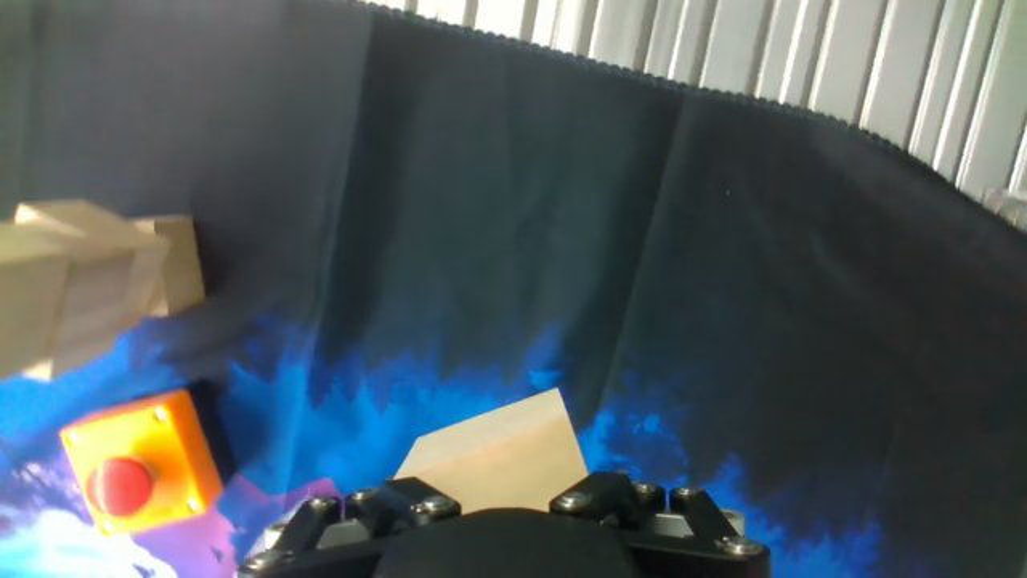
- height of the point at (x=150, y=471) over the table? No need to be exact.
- About 3 inches.
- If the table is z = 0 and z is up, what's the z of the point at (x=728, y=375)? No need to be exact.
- About 0 inches.
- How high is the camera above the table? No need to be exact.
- About 20 inches.
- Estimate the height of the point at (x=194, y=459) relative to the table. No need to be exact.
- About 2 inches.
